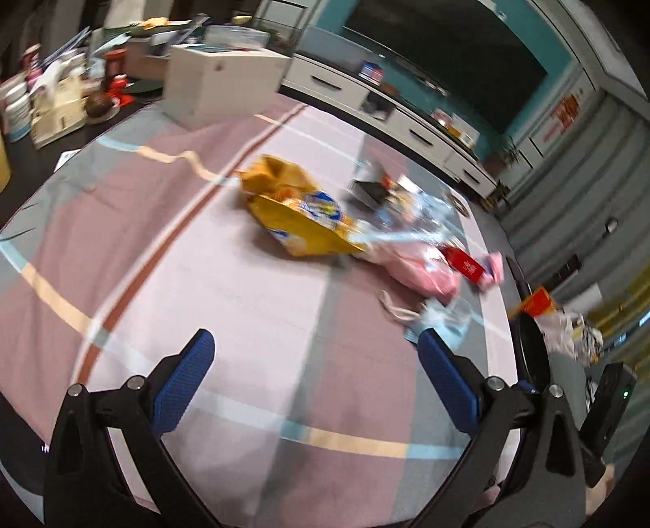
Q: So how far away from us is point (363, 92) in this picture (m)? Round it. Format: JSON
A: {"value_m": 1.5}
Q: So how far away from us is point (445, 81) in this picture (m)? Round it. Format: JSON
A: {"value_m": 1.4}
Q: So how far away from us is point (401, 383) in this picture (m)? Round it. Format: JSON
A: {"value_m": 0.2}
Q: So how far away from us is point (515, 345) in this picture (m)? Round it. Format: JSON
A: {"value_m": 0.3}
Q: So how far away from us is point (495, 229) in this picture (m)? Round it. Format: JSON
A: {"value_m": 2.0}
